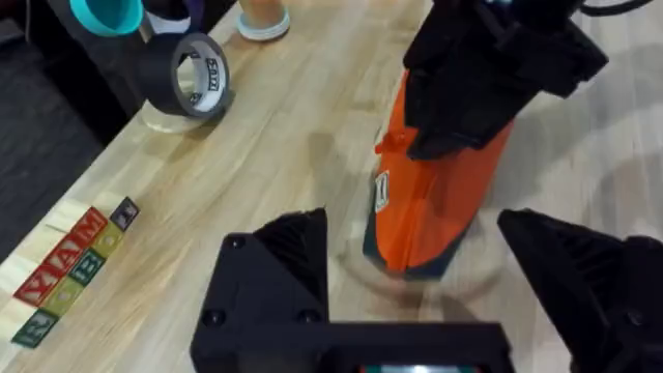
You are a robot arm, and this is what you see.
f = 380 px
Which is further off, the surface at [406, 119] or the surface at [336, 169]? Answer in a sentence.

The surface at [336, 169] sits farther back.

Which is further off, the surface at [516, 87] or the surface at [97, 277]? Answer in a sentence.

The surface at [97, 277] sits farther back.

Which is further off, the surface at [306, 268] or the surface at [57, 266]? Answer in a sentence.

The surface at [57, 266] sits farther back.

Give me the depth of the surface at [361, 76]. Answer in a sentence.

It's 20.2 in away.

Please compute the straight-line distance between the surface at [57, 266] and the surface at [361, 76]. Tell me briefly.

roughly 15.8 in

